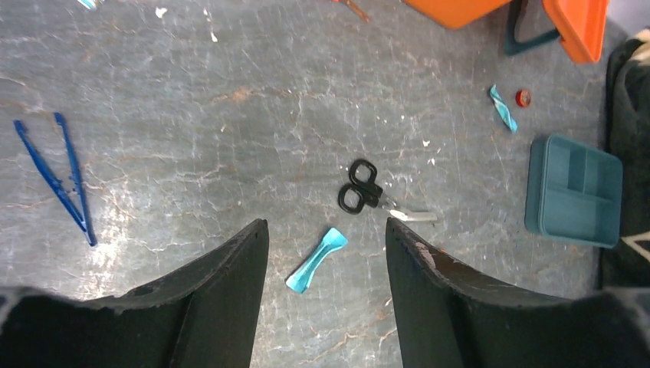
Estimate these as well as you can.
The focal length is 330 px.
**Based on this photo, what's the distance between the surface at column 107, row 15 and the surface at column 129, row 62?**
1.6 in

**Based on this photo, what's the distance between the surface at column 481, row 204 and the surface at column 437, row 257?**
15.8 in

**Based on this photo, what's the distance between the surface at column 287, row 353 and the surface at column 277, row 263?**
3.7 in

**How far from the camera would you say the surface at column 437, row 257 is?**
3.9 in

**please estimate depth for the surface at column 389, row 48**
15.6 in

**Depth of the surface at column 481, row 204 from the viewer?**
18.0 in

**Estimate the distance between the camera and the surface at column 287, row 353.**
13.2 in

